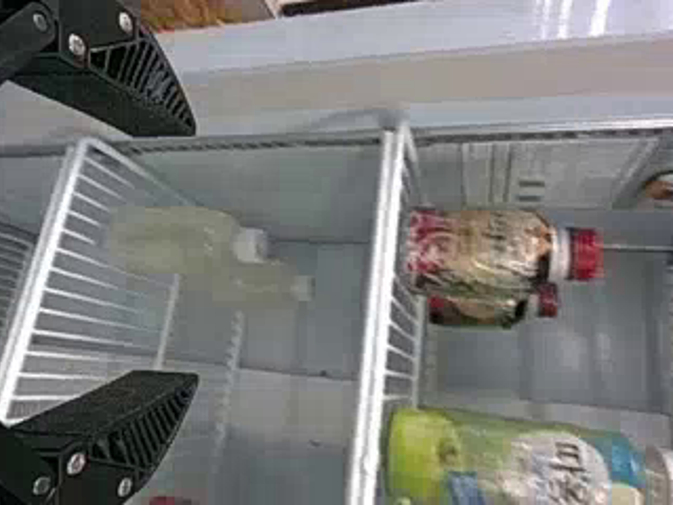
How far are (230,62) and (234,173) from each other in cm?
16.4

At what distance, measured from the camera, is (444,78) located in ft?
0.939

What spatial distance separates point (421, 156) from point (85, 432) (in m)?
0.325

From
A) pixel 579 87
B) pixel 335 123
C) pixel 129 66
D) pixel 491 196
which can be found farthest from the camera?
pixel 491 196

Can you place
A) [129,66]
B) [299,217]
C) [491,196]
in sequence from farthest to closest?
[299,217] → [491,196] → [129,66]

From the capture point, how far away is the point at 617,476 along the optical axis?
9.52 inches

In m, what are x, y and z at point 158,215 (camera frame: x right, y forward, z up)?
(-0.157, 0.413, 0.033)

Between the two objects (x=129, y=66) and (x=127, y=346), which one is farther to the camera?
(x=127, y=346)

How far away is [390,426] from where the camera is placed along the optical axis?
0.292 metres

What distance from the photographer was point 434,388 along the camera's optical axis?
0.590 m

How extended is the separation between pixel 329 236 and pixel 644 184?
0.382 meters

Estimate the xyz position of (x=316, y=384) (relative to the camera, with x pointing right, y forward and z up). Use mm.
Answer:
(-27, 633, -181)

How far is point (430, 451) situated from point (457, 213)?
0.155m

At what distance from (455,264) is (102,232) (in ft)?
1.056

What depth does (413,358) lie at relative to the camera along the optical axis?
0.407 m

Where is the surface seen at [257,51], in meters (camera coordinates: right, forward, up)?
(-0.052, 0.305, 0.134)

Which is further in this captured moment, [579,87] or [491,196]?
[491,196]

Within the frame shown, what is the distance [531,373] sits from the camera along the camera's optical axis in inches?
22.23

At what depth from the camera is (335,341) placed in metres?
0.644

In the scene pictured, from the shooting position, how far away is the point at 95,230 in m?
0.426

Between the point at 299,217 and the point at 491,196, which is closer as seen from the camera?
the point at 491,196

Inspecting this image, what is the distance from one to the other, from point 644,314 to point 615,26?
1.427 ft

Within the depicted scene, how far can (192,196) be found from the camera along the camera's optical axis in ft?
1.762
